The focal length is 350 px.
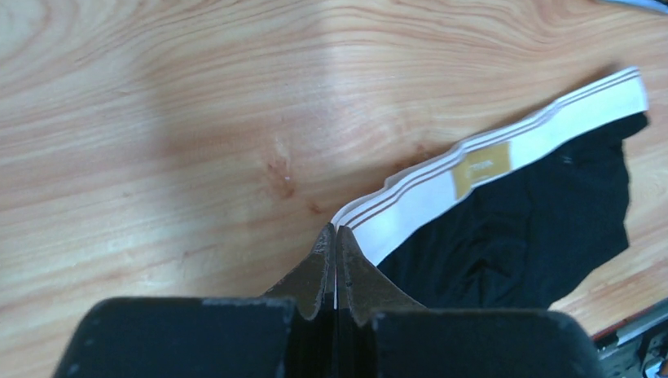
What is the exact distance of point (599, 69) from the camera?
0.848 ft

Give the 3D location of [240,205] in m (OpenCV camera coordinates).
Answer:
(-0.052, 0.009, 0.199)

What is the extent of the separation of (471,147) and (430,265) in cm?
9.0

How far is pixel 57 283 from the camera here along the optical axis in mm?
179

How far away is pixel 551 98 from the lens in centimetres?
25.2

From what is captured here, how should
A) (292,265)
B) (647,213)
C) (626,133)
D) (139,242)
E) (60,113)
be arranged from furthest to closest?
(647,213) > (626,133) > (292,265) > (139,242) > (60,113)

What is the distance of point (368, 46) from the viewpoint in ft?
0.630

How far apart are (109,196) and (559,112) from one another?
29.0 cm

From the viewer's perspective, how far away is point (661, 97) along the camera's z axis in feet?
0.967

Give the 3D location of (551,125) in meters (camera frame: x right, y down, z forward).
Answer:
(0.158, -0.046, 0.252)

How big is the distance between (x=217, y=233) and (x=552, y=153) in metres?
0.249

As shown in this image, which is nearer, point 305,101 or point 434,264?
point 305,101

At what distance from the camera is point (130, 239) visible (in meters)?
0.184

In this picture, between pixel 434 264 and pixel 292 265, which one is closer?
pixel 292 265

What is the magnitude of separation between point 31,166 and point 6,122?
0.020 m

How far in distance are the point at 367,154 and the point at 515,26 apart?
0.125 metres

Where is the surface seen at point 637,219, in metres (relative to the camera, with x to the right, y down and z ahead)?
(0.310, 0.031, 0.350)

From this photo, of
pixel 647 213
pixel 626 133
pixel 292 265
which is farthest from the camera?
pixel 647 213

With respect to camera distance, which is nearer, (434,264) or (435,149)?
(435,149)

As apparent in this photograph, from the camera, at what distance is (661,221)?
0.369m

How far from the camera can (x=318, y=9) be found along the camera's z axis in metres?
0.177

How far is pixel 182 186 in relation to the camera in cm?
18.4

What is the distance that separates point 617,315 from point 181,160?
0.502 metres
